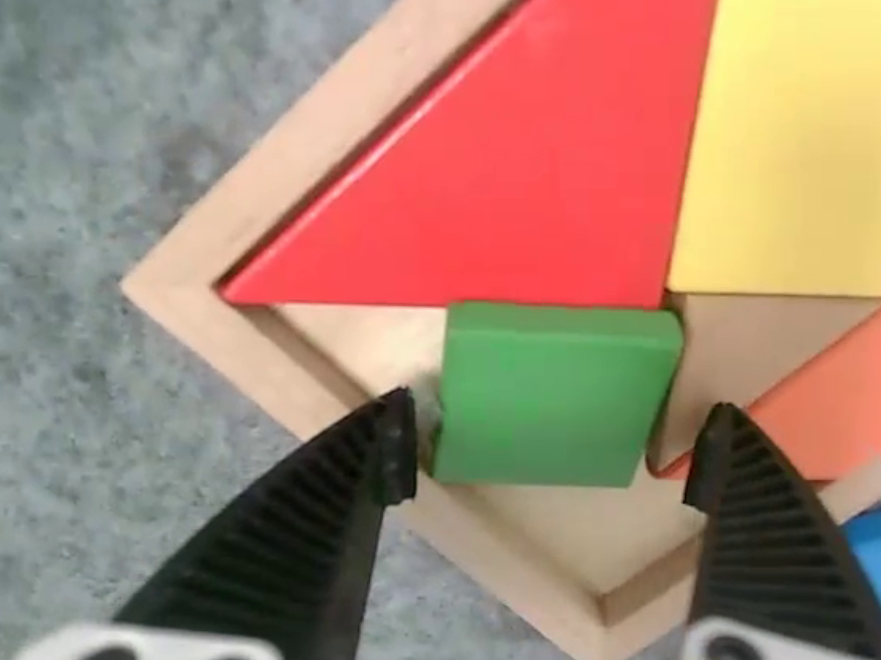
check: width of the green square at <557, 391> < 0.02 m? no
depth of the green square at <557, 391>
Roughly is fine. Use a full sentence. The green square at <557, 391> lies at roughly 0.12 m from the camera.
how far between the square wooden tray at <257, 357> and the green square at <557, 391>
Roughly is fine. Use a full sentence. The distance of the square wooden tray at <257, 357> from the green square at <557, 391> is about 0.05 m.
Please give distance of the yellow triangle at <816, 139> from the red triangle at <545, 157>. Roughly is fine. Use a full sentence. The distance from the yellow triangle at <816, 139> to the red triangle at <545, 157> is 0.04 m.
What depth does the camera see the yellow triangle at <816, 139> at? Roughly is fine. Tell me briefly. The depth of the yellow triangle at <816, 139> is 0.11 m.
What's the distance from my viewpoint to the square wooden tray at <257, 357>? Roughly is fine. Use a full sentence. From the lens, the square wooden tray at <257, 357> is about 0.12 m away.
